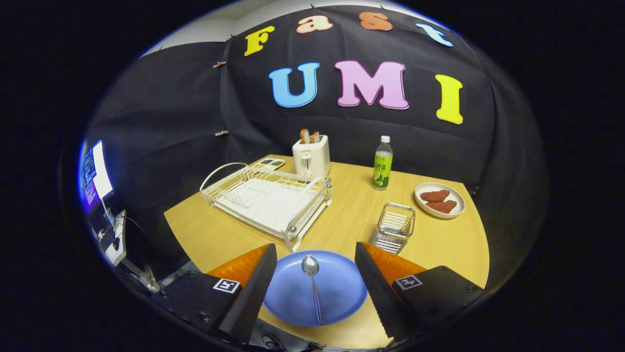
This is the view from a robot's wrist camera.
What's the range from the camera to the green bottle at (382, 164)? around 502 mm
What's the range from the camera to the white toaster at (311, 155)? around 574 mm
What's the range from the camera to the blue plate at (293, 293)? around 227 mm
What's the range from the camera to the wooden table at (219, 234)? around 373 mm
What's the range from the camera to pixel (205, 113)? around 794 mm
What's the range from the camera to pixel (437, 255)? around 262 mm
